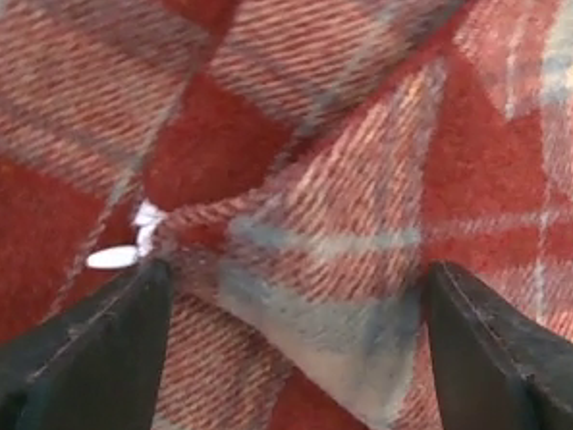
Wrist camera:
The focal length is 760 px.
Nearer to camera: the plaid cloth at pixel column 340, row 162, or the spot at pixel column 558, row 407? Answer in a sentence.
For the plaid cloth at pixel column 340, row 162 versus the spot at pixel column 558, row 407, closer to the camera is the spot at pixel column 558, row 407.
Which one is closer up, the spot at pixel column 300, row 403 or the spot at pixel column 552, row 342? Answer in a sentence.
Checking the spot at pixel column 300, row 403 against the spot at pixel column 552, row 342, the one with less depth is the spot at pixel column 552, row 342.
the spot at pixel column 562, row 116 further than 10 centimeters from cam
yep
